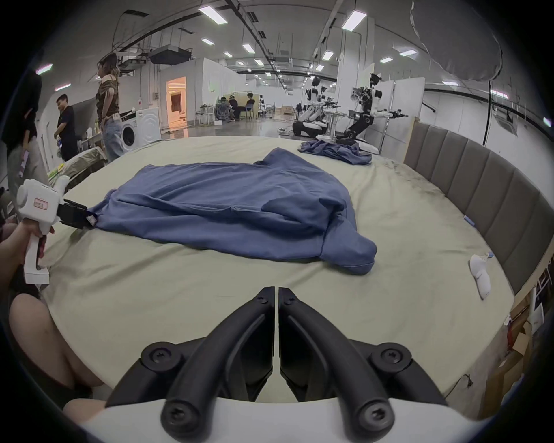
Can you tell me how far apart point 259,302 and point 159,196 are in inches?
13.96

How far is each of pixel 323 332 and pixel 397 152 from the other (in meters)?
3.323

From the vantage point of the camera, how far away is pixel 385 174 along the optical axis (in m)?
0.596

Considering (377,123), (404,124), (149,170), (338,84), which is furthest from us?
(338,84)

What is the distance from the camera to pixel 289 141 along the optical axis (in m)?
0.868

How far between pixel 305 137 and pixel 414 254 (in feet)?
13.018

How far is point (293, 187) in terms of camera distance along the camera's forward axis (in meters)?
0.371

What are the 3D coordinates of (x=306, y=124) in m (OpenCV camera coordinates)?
(0.711, -2.368, 3.487)

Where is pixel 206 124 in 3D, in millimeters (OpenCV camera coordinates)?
(-2776, -3855, 5353)

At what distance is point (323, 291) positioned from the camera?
0.186 m

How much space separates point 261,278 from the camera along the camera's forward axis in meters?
0.195

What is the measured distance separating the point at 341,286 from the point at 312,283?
0.130 ft

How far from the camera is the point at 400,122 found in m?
2.012

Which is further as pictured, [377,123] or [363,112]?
[377,123]

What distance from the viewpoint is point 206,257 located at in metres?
0.210

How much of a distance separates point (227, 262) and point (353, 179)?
463mm

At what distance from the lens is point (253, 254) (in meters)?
0.222

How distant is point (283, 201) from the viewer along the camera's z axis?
0.861 feet

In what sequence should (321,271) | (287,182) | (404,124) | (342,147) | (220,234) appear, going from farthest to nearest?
(404,124)
(342,147)
(287,182)
(220,234)
(321,271)

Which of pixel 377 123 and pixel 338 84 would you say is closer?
pixel 377 123

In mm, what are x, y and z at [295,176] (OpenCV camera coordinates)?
(51, -124, 430)

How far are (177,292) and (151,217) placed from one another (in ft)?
0.599
